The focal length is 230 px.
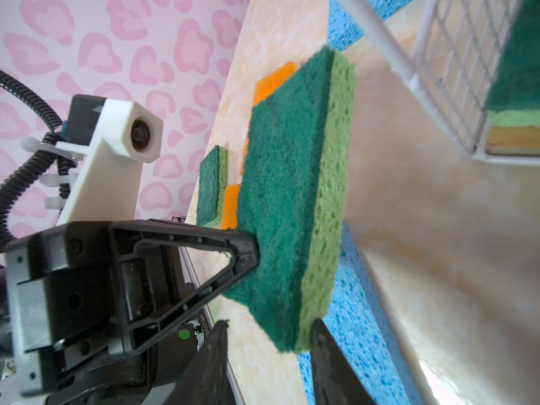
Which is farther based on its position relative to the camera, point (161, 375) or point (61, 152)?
point (161, 375)

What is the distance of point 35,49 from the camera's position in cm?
35.9

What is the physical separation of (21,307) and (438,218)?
0.677 feet

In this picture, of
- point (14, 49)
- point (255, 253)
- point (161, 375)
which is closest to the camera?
point (255, 253)

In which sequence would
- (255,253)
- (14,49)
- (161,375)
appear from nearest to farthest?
(255,253), (161,375), (14,49)

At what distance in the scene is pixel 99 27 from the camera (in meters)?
0.386

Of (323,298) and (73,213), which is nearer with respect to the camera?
(323,298)

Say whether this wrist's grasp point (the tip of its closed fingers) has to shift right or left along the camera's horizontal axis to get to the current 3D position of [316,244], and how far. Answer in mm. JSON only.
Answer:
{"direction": "right", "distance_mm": 20}

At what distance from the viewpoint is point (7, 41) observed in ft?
1.119

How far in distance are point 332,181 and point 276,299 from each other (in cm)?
5.0

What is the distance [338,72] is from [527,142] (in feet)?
0.293

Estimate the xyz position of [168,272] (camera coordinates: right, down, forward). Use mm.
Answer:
(-63, 41, 140)

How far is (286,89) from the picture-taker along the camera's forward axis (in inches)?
4.41

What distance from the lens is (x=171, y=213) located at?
567 millimetres

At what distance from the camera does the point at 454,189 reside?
126 mm

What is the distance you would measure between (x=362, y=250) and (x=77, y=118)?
0.204 meters

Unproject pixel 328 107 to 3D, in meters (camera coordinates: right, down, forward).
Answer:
(0.023, -0.034, 0.088)

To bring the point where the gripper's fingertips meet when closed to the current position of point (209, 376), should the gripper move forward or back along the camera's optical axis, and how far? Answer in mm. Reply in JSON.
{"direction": "back", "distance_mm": 28}

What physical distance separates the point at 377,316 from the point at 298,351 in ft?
0.252

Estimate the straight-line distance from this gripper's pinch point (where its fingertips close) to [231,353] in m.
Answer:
0.215

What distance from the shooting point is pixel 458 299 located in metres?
0.117

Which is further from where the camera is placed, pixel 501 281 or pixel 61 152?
pixel 61 152

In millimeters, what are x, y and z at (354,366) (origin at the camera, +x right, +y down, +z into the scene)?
(52, 94, 139)

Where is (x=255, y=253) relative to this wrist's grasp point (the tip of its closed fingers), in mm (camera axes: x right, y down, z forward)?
(-5, -26, 23)

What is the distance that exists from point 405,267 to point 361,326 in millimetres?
43

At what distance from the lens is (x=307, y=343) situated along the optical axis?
3.38 inches

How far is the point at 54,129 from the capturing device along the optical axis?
161mm
